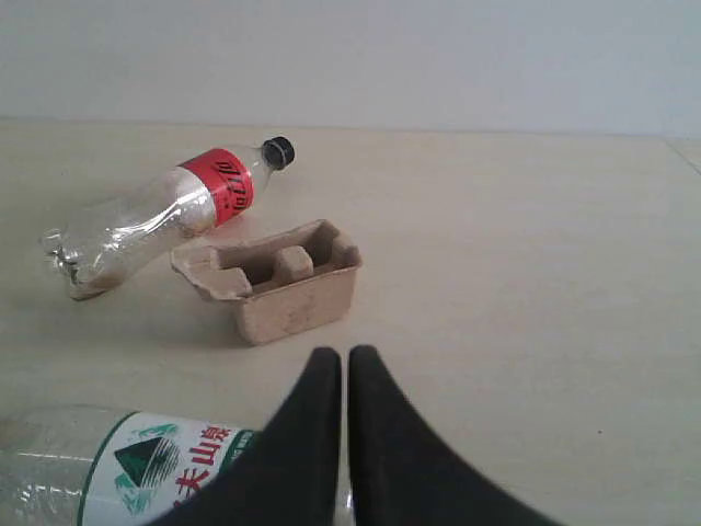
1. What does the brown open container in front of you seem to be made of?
It seems to be made of molded paper pulp or cardboard.
2. Depth of the table at (x=526, y=263) from the viewer? Reply in plain English.
The table at (x=526, y=263) sits about 45.0 centimeters away.
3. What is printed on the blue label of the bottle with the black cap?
The label on the bottle with the black cap is red, not blue, and it has dark lettering on it.
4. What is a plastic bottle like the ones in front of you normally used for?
It is normally used for holding drinks.
5. How far away does the spot at (x=121, y=466) sit from the point where this was shot? Reply in plain English.
About 23.1 centimeters from the camera.
6. What's the spatial distance between the spot at (x=121, y=466) and the table at (x=526, y=263)? Reply in plain English.
They're about 33.7 centimeters apart.
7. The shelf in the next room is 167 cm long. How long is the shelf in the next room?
The shelf in the next room is 167 cm long.
